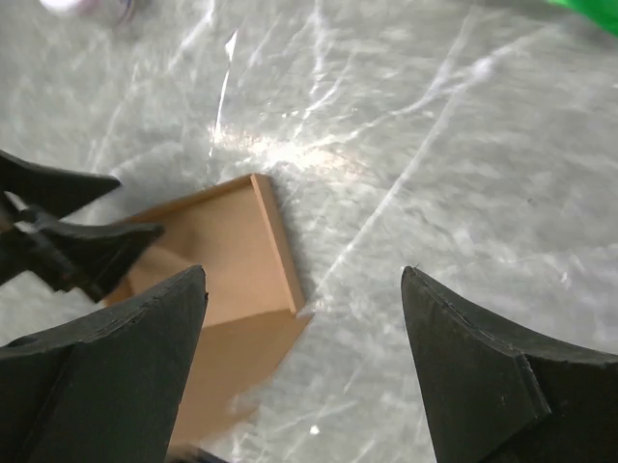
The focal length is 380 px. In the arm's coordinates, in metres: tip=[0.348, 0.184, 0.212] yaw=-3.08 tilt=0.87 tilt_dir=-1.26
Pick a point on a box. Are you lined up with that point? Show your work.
Box: at (226, 227)
Spot straight below the gripper: (376, 241)
Gap right in the image ≈ -0.150 m
Gap up in the image ≈ 0.010 m
Image right, in the arm's axes = (cos(yaw), sin(yaw)) = (cos(-3.08), sin(-3.08)) = (-0.998, -0.062)
Image up, in the arm's axes = (-sin(yaw), cos(yaw)) = (0.062, -0.998)
Move = gap right × image right + gap up × image up = -0.150 × (-0.998, -0.062) + 0.010 × (0.062, -0.998) = (0.150, -0.001) m
New position = tip + move = (0.348, 0.184) + (0.150, -0.001) = (0.498, 0.183) m
Length of the move = √(0.150² + (-0.001)²) = 0.150 m
Lined up (within 0.02 m)? 0.150 ≥ 0.02, so no
